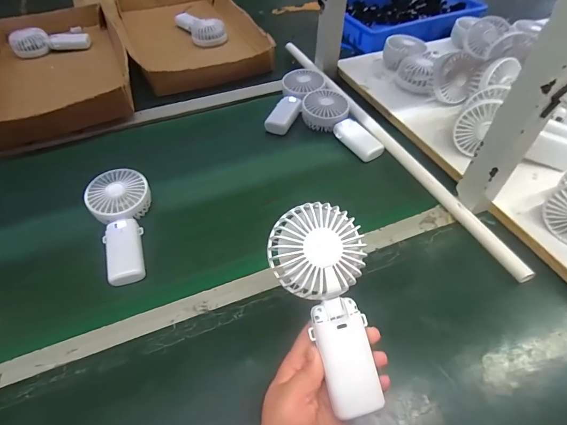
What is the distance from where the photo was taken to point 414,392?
1.239 ft

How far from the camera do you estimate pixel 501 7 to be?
1173 millimetres

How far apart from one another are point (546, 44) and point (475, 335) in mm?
312

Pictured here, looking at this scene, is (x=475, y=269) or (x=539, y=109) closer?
(x=539, y=109)

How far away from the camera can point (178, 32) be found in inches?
37.08

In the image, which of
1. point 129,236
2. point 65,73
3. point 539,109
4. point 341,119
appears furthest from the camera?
point 65,73

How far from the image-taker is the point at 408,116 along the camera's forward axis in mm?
697

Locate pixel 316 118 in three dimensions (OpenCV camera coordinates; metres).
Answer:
(0.059, -0.174, 0.651)

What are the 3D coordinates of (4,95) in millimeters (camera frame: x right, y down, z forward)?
(-566, -237, 685)

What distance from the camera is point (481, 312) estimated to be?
428 mm

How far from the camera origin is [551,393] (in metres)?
0.382

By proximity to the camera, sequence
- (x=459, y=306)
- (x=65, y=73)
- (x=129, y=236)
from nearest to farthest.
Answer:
1. (x=459, y=306)
2. (x=129, y=236)
3. (x=65, y=73)

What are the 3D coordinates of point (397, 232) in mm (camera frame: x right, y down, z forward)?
(163, 29, 515)

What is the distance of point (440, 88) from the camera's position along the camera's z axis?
0.647 meters

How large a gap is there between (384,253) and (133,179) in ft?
1.246

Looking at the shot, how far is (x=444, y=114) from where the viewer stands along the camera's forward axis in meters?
0.655

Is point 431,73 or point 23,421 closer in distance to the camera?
point 23,421

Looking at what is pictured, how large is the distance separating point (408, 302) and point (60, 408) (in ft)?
1.266

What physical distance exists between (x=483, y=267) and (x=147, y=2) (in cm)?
107.2

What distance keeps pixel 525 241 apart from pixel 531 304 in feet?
0.297

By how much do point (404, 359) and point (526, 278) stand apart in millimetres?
190

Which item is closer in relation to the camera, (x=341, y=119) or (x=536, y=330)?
(x=536, y=330)

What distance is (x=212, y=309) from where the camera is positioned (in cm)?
43.2
